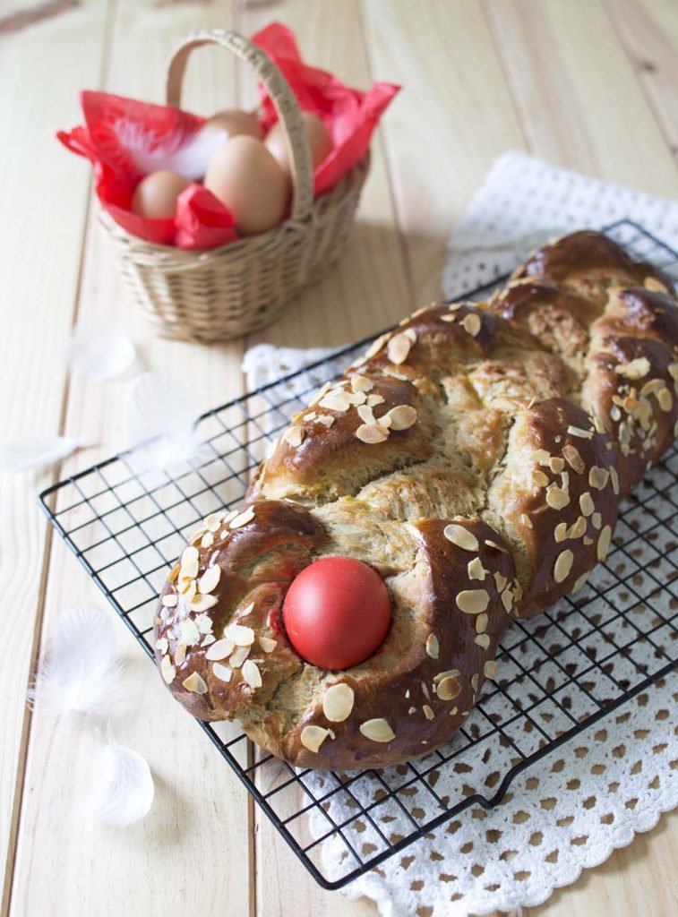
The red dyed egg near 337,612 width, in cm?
Approximately 4.5 cm

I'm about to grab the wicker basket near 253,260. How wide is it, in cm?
Approximately 14.3 cm

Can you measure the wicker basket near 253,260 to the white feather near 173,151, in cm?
Approximately 8.2 cm

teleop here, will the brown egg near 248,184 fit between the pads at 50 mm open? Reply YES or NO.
YES

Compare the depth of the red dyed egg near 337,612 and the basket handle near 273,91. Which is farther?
The basket handle

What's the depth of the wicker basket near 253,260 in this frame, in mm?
Approximately 833 mm

